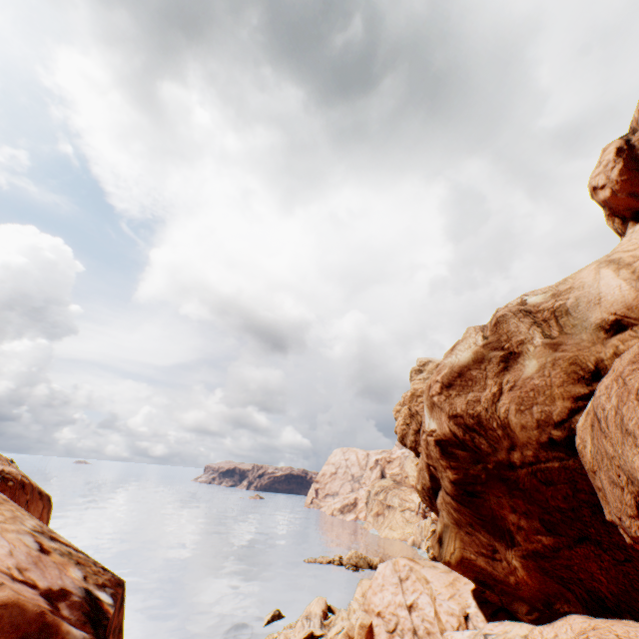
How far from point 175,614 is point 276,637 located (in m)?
15.8

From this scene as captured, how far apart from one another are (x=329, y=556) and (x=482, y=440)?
227ft

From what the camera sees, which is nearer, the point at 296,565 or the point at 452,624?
the point at 452,624

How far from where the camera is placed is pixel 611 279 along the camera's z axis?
1312cm

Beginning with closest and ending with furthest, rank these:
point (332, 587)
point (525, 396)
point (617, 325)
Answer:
point (617, 325) < point (525, 396) < point (332, 587)

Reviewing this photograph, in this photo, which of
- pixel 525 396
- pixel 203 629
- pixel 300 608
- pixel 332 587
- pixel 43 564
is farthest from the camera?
pixel 332 587

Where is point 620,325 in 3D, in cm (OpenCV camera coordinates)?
(1238, 27, 1314)

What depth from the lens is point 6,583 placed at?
16.3ft

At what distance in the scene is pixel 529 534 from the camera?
1566 centimetres

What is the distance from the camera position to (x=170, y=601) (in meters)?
41.2

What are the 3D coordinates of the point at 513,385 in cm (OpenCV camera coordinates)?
(947, 324, 1558)

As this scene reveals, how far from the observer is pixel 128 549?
60.6 metres

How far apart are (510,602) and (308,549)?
224 ft

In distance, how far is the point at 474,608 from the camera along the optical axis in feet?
69.0

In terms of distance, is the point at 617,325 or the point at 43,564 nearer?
the point at 43,564

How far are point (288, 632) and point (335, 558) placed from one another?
40014 mm

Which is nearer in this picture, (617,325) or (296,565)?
(617,325)

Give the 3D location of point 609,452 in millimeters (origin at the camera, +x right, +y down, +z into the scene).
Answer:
(9227, 4240, 10164)

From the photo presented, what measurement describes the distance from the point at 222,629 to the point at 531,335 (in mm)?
44731

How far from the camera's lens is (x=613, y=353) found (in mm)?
12867

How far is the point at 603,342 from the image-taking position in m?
13.4

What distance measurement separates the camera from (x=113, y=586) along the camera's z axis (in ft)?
24.7

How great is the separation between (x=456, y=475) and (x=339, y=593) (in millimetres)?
46189
